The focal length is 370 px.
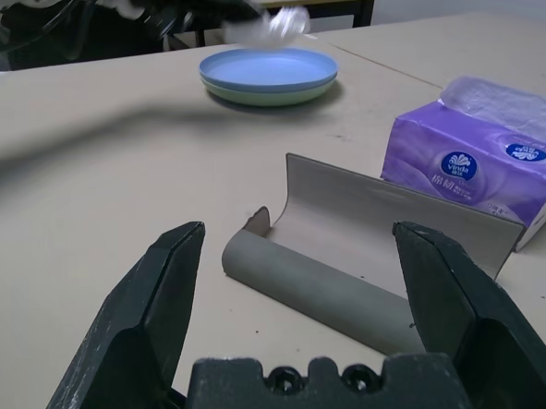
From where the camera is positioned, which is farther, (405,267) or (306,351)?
(306,351)

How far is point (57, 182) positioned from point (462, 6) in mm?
1445

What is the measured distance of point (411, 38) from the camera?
0.80 metres

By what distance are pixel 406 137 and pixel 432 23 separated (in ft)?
2.67

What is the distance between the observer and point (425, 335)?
0.329ft

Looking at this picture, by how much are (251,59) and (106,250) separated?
1.385 feet

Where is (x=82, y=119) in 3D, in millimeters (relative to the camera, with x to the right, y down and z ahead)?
(-224, -100, 420)

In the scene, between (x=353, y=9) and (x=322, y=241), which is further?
(x=353, y=9)

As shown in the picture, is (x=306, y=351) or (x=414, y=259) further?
(x=306, y=351)

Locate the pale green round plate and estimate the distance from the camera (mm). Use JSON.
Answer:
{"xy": [267, 100], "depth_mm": 442}

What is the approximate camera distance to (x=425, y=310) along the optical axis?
0.10m

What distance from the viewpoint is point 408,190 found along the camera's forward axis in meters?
0.23

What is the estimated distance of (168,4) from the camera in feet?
1.11

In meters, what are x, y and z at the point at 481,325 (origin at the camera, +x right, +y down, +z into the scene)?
(0.045, 0.026, 0.079)

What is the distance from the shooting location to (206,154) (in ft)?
1.19

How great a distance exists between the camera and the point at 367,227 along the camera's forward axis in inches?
10.41

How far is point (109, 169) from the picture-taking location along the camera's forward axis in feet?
1.10

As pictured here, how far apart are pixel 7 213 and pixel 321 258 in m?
0.24
